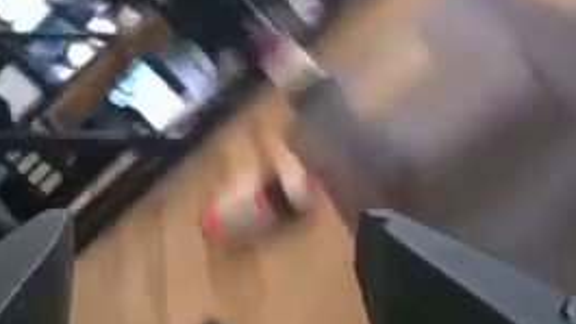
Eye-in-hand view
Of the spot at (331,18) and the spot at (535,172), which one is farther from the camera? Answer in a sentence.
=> I'd go with the spot at (331,18).
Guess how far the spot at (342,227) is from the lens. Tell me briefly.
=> 0.458 m from the camera.
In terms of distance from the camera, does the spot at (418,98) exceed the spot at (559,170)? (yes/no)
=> Yes.
